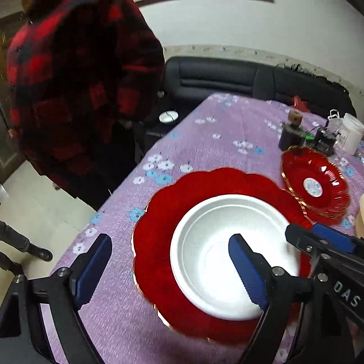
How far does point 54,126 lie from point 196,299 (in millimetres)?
436

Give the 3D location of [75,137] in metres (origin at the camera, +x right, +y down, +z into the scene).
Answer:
(-0.261, -0.114, 0.357)

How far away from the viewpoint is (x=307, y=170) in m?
0.279

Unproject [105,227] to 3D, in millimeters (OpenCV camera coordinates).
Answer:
(-104, 62, 211)

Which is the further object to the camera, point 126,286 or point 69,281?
point 126,286

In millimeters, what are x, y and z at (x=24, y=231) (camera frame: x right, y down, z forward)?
(-1412, 436, 1018)

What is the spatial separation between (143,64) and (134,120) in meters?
0.158

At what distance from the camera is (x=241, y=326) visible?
0.322 ft

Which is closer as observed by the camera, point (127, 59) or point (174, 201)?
point (174, 201)

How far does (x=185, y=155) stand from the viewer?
0.316 metres

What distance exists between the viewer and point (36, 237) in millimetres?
995

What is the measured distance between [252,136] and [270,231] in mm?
274

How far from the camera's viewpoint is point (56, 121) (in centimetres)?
30.7

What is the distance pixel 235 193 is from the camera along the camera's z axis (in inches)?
8.38

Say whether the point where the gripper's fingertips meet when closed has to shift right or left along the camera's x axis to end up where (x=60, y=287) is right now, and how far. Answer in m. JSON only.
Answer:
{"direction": "left", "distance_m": 0.046}

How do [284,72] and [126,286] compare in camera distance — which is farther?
[284,72]

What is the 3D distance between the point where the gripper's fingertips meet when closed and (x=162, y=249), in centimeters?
4.6

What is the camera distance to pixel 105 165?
0.456m

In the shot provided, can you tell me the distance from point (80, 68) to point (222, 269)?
0.458m

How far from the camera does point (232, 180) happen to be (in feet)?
0.722

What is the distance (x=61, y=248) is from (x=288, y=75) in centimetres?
223.3

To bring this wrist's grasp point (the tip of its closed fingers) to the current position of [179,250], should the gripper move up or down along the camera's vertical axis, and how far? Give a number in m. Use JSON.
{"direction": "down", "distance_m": 0.024}

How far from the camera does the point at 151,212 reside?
187mm

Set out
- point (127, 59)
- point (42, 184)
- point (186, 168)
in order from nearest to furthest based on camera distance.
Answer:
point (186, 168) → point (127, 59) → point (42, 184)

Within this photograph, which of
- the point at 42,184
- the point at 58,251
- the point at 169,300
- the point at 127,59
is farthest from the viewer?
the point at 42,184

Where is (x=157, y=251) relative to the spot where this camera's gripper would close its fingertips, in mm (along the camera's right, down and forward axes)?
(-15, 29, 30)

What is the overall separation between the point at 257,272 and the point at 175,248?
0.091 metres
